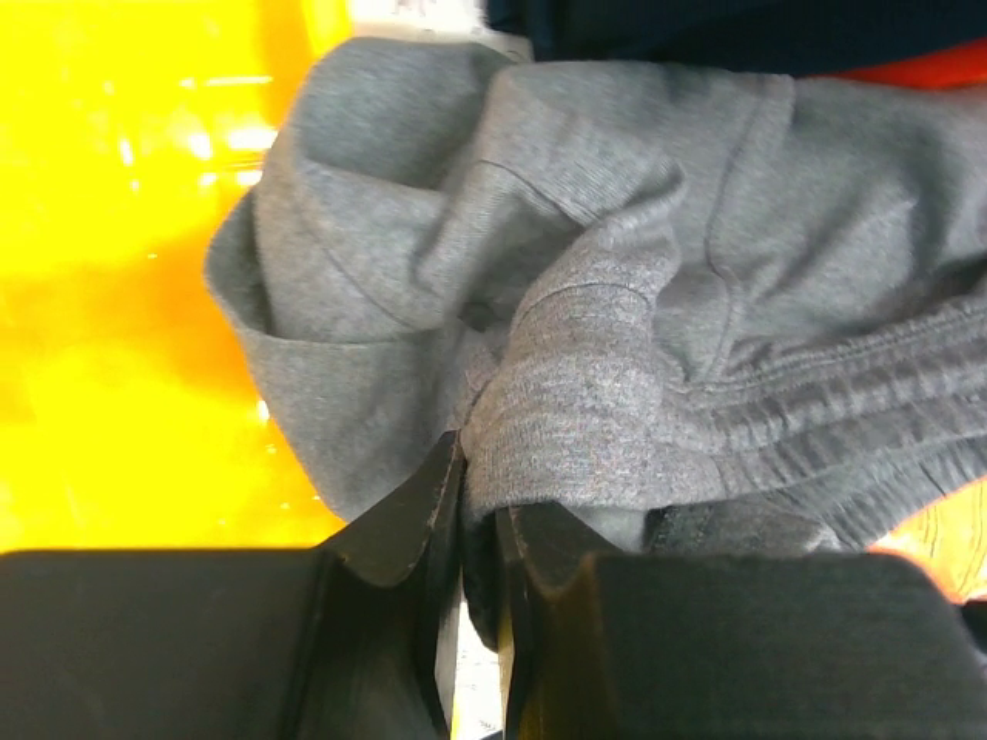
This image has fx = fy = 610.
1. How far left or right of the fingertips is the grey shorts at column 617, row 309? (Use "none" if it's out of view.)
For the grey shorts at column 617, row 309: 1.3 inches to the right.
2. At which pixel can you see the yellow tray, and how far away, in inches? (Use "none" if it's out of view.)
column 108, row 232, 8.3 inches
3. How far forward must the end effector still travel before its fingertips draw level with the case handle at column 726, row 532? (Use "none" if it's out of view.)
none
